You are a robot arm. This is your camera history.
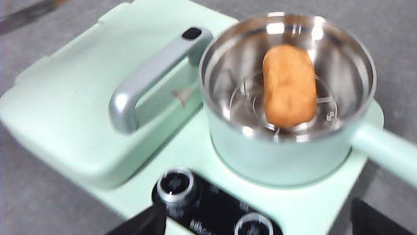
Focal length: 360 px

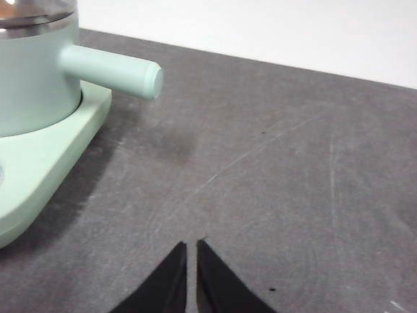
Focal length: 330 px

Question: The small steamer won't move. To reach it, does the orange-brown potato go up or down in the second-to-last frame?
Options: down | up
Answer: down

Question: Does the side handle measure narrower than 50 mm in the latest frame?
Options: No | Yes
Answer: Yes

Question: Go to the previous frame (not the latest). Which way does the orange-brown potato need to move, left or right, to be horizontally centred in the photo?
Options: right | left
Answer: left

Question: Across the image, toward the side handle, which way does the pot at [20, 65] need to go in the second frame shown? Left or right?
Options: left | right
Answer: right

